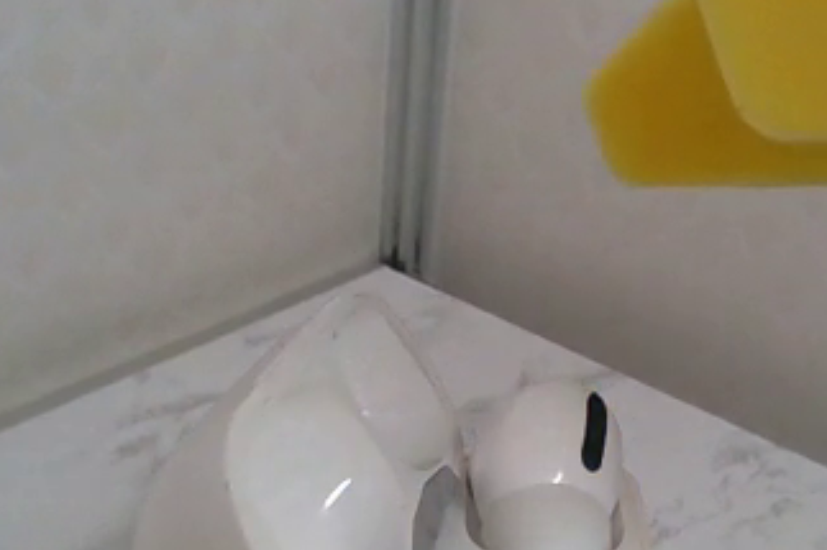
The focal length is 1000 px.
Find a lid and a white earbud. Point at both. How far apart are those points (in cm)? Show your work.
Lid: at (290, 525), depth ≈ 6.6 cm
White earbud: at (546, 474), depth ≈ 9.5 cm
Difference across the image ≈ 1.8 cm
Depth difference = 9.5 - 6.6 = 2.9 cm
Total distance = √(difference across the image² + depth difference²) = √(1.8² + 2.9²) = 3.4 cm
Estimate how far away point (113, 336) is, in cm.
69.9
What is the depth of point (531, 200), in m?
0.82
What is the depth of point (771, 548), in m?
0.60
